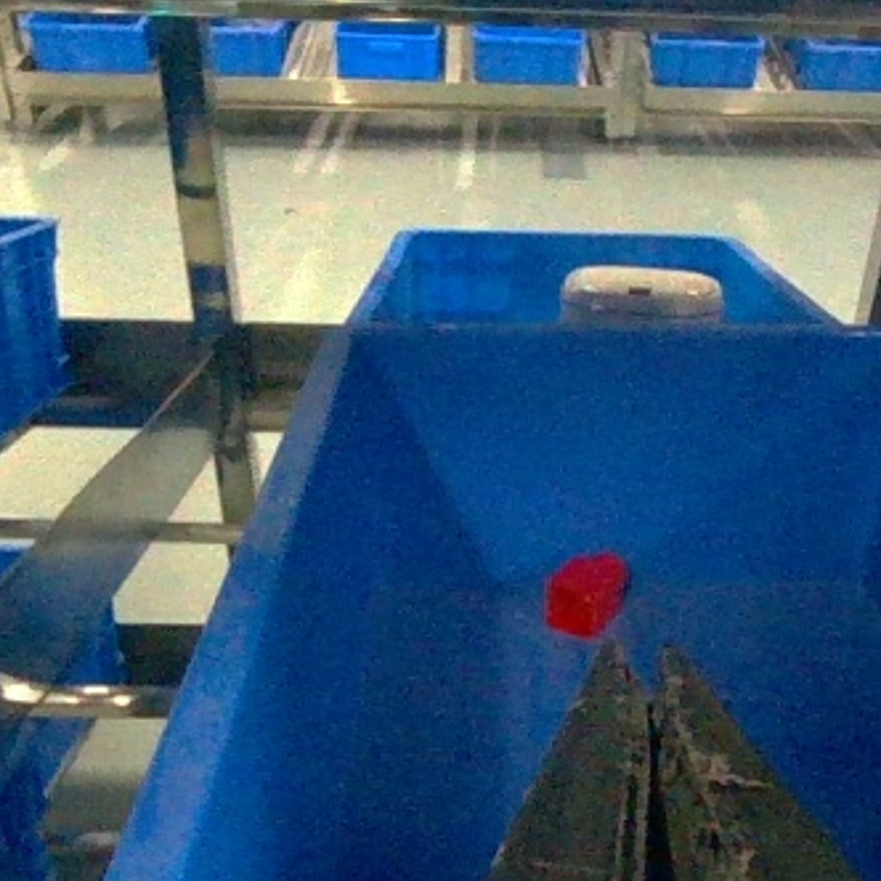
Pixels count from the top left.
Could a parallel gripper set to 0.7 inches close around the small red block at [590, 598]? Yes or no? -> no
Could you estimate how far the small red block at [590, 598] is from the camera? -> roughly 24.3 inches
